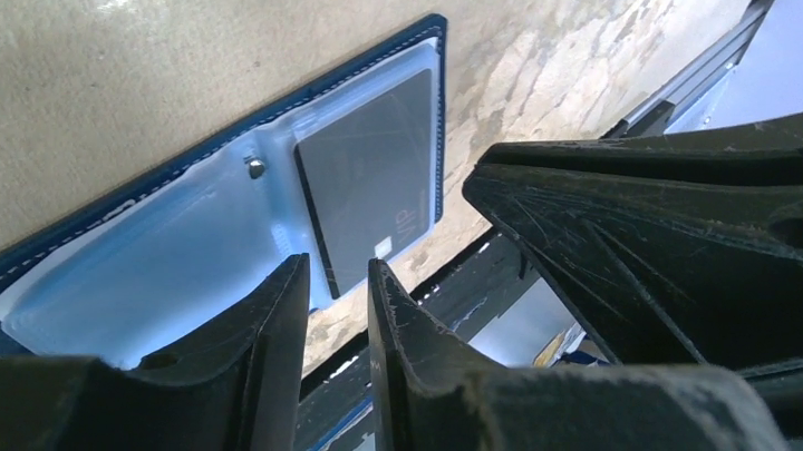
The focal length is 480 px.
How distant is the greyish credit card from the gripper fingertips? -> 4.1 centimetres
